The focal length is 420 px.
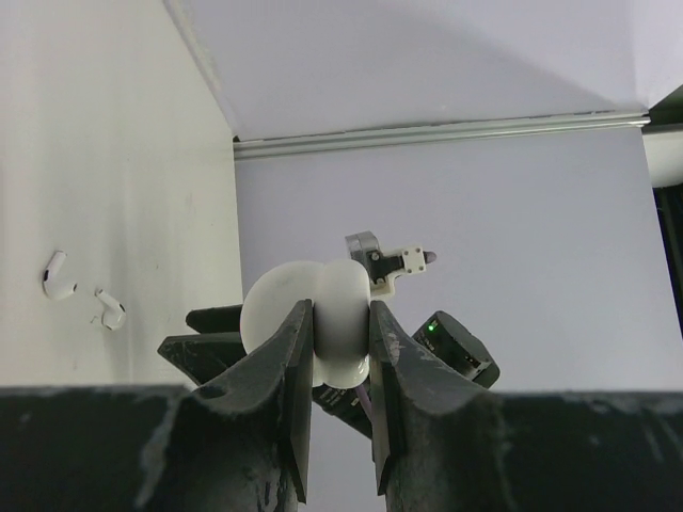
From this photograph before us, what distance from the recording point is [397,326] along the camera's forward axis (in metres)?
0.117

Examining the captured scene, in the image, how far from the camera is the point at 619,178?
0.932 meters

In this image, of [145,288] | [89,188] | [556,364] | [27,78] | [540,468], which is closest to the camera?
[540,468]

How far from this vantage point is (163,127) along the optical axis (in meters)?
0.473

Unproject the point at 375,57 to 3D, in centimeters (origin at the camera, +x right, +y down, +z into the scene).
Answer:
(4.4, -32.1, 67.1)

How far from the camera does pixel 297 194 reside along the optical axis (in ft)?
2.965

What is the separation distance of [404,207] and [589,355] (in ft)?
1.640

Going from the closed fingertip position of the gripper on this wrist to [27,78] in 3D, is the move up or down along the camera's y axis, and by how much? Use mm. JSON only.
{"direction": "up", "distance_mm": 127}

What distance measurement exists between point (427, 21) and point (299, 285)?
0.582 metres

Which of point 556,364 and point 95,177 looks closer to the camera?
point 95,177

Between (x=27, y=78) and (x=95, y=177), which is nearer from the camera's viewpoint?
(x=27, y=78)

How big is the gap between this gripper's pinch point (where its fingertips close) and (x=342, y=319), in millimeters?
11

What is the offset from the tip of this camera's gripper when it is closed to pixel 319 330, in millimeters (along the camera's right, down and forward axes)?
(-7, 6, -10)

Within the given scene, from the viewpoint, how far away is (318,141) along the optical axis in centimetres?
90.7

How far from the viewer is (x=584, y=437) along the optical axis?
0.106 feet

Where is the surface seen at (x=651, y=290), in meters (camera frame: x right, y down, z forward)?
(0.661, 0.078, 0.896)

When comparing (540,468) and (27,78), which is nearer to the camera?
(540,468)

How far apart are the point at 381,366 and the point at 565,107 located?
994mm

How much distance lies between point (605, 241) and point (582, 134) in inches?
9.81

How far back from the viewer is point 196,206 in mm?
569

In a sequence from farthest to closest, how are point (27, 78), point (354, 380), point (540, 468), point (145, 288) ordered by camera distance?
1. point (145, 288)
2. point (27, 78)
3. point (354, 380)
4. point (540, 468)

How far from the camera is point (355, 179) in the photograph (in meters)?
0.911

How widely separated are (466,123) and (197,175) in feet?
1.986

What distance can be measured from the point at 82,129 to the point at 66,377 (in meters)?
0.178

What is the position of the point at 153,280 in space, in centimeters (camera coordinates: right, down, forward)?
(-19.0, 2.4, 40.3)

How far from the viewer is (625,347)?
87.4cm

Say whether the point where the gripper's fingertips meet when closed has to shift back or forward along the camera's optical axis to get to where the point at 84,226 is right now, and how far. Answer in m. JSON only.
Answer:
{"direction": "forward", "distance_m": 0.148}
